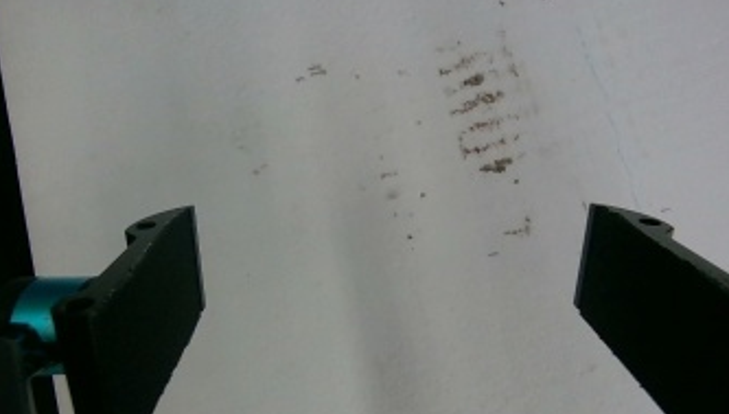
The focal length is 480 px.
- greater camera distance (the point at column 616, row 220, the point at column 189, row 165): The point at column 189, row 165.
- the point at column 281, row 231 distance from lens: 237 millimetres.
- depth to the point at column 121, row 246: 234 millimetres.
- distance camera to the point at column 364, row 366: 232 millimetres.
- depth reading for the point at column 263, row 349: 231 millimetres.
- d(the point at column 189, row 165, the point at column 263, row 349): 100 millimetres.
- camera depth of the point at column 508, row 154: 243 millimetres.
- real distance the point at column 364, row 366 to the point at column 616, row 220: 165 millimetres.
